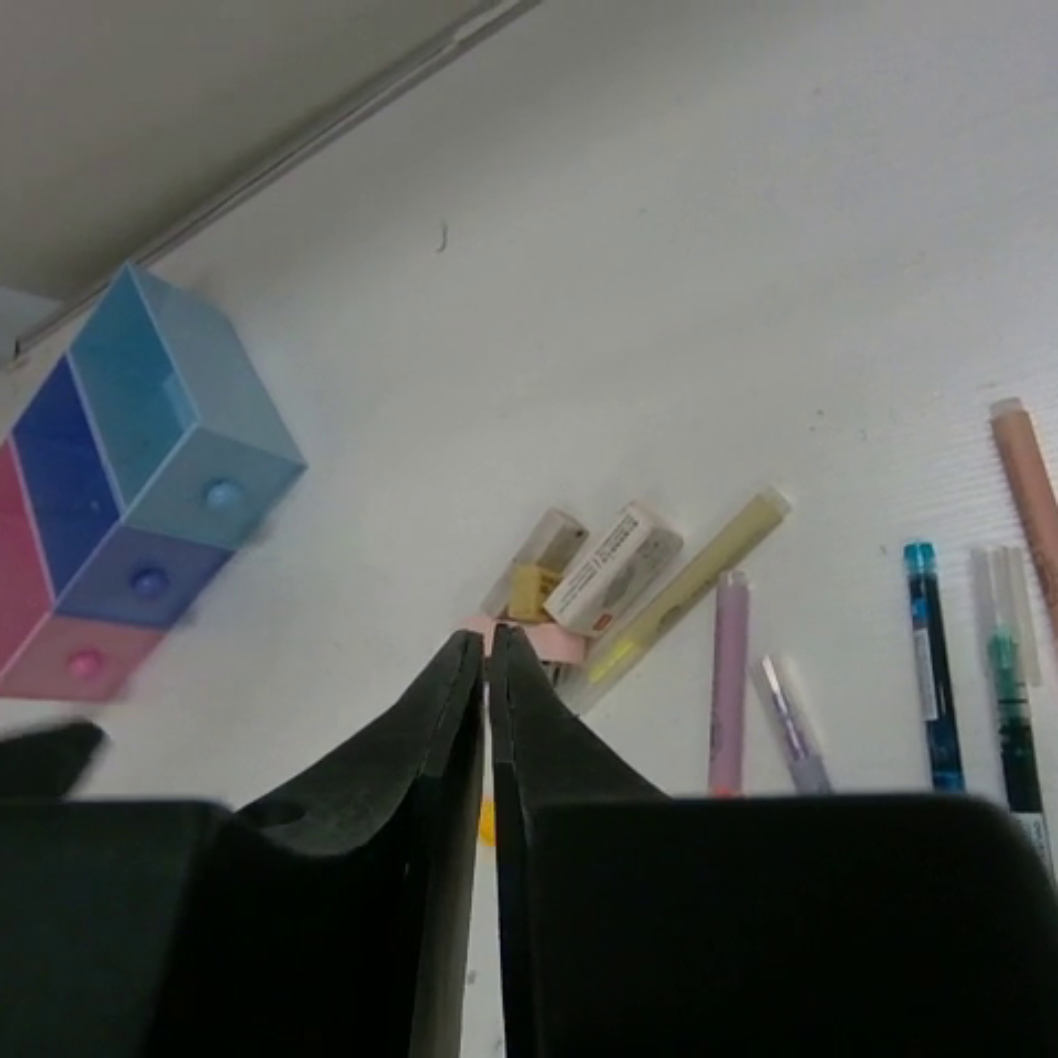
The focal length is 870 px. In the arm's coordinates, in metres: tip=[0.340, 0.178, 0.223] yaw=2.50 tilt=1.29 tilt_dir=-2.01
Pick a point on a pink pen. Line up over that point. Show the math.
Pink pen: pixel (732, 596)
Where the gripper would land: (841, 747)
Gap right in the image: about -0.030 m
Gap up in the image: about 0.057 m
Image right, in the arm's axes = (cos(yaw), sin(yaw)) = (cos(2.50), sin(2.50)) = (-0.801, 0.598)
Image up, in the arm's axes = (-sin(yaw), cos(yaw)) = (-0.598, -0.801)
Move = gap right * image right + gap up * image up = -0.030 * (-0.801, 0.598) + 0.057 * (-0.598, -0.801) = (-0.010, -0.064) m
Target = tip + move = (0.340, 0.178) + (-0.010, -0.064) = (0.330, 0.114) m
Length of the move = sqrt((-0.010)^2 + (-0.064)^2) = 0.065 m
Lined up before moving (within 0.02 m)? 0.065 >= 0.02, so no
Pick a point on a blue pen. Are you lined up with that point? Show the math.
Blue pen: pixel (929, 640)
Where the gripper would land: (841, 747)
Gap right in the image: about 0.035 m
Gap up in the image: about 0.031 m
Image right, in the arm's axes = (cos(yaw), sin(yaw)) = (cos(2.50), sin(2.50)) = (-0.801, 0.598)
Image up, in the arm's axes = (-sin(yaw), cos(yaw)) = (-0.598, -0.801)
Move = gap right * image right + gap up * image up = 0.035 * (-0.801, 0.598) + 0.031 * (-0.598, -0.801) = (-0.047, -0.004) m
Target = tip + move = (0.340, 0.178) + (-0.047, -0.004) = (0.293, 0.174) m
Length of the move = sqrt((-0.047)^2 + (-0.004)^2) = 0.047 m
Lined up (within 0.02 m)? 0.047 >= 0.02, so no
